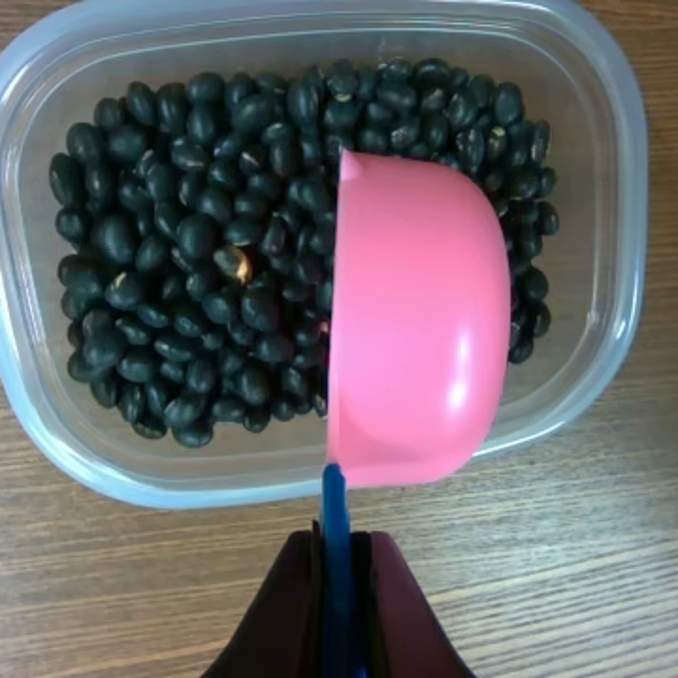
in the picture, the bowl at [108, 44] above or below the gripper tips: above
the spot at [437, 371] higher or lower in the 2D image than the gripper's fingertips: higher
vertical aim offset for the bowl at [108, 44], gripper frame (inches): 3 up
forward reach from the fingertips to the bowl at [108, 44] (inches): 3
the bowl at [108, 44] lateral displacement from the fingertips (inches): 2 to the left
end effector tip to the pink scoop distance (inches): 2
